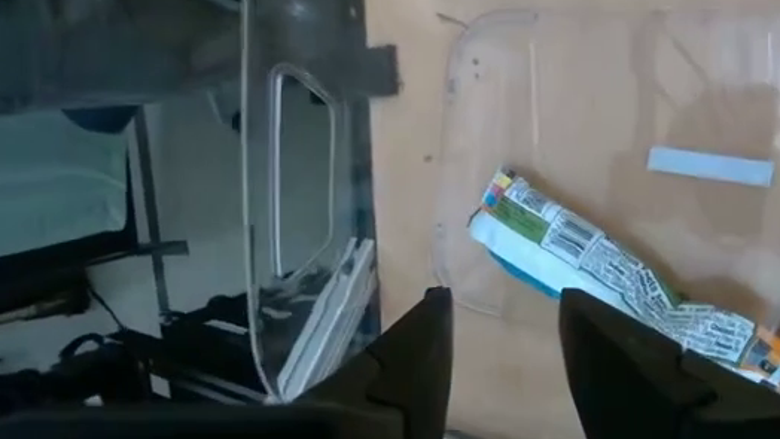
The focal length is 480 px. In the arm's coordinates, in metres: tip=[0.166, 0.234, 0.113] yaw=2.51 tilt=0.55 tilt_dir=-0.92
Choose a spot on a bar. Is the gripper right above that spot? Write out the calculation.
Bar: at (608, 273)
Where the gripper would land: (622, 218)
Offset right in the image ≈ -0.001 m
Offset up in the image ≈ -0.021 m
Image right, in the arm's axes = (cos(yaw), sin(yaw)) = (cos(2.51), sin(2.51)) = (-0.807, 0.590)
Image up, in the arm's axes = (-sin(yaw), cos(yaw)) = (-0.590, -0.807)
Move = offset right * image right + offset up * image up = -0.001 * (-0.807, 0.590) + (-0.021) * (-0.590, -0.807) = (0.013, 0.016) m
Target = tip + move = (0.166, 0.234) + (0.013, 0.016) = (0.179, 0.250) m
Distance to move = sqrt(0.013^2 + 0.016^2) = 0.021 m
Lined up (within 0.02 m)? 0.021 >= 0.02, so no
